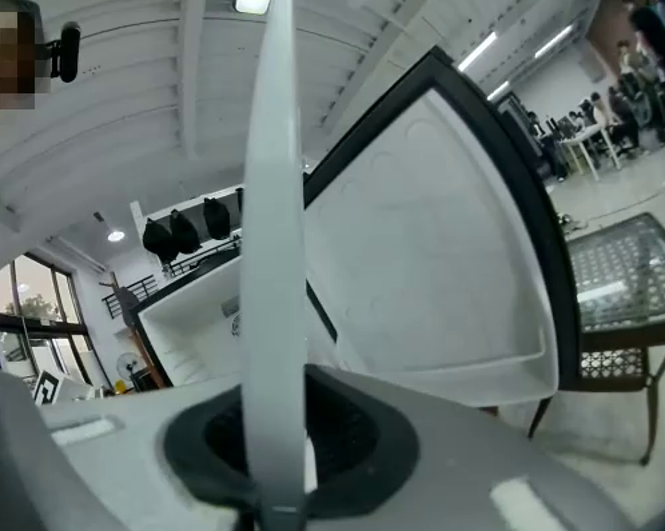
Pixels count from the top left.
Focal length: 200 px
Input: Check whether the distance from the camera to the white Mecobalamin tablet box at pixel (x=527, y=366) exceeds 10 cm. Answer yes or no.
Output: There isn't a white Mecobalamin tablet box in this view.
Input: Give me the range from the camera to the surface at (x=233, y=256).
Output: 41.7 cm
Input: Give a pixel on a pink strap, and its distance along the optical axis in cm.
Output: I can't spot any pink strap.
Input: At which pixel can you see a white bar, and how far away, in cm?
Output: (x=274, y=220), 7.7 cm
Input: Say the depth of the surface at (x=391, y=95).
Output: 20.2 cm
